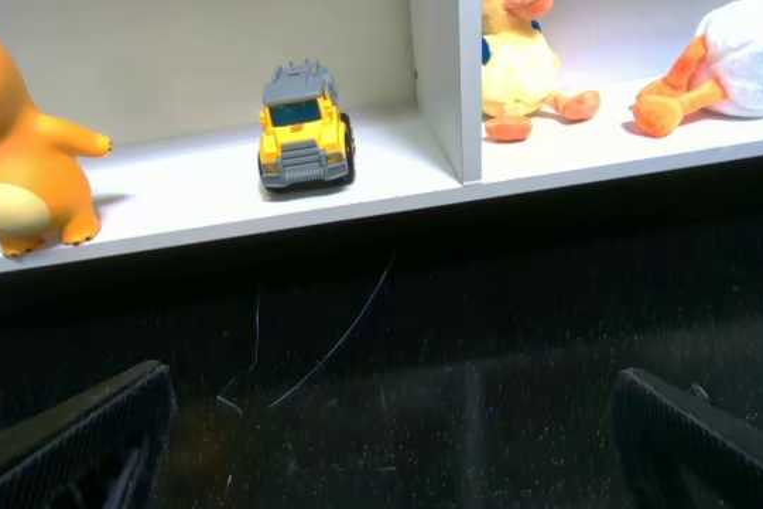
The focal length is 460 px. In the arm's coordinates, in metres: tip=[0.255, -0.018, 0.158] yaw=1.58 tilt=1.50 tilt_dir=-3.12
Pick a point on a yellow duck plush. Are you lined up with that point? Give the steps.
Yellow duck plush: pixel (522, 64)
Spot straight below the gripper: below the image
Offset right in the image ≈ 0.102 m
Offset up in the image ≈ 0.310 m
Image right, in the arm's axes = (cos(yaw), sin(yaw)) = (cos(1.58), sin(1.58)) = (-0.009, 1.000)
Image up, in the arm's axes = (-sin(yaw), cos(yaw)) = (-1.000, -0.009)
Move = offset right × image right + offset up × image up = 0.102 × (-0.009, 1.000) + 0.310 × (-1.000, -0.009) = (-0.311, 0.099) m
New position = tip + move = (0.255, -0.018) + (-0.311, 0.099) = (-0.056, 0.081) m
Distance to move = √((-0.311)² + 0.099²) = 0.326 m
Lined up (within 0.02 m)? 0.326 ≥ 0.02, so no
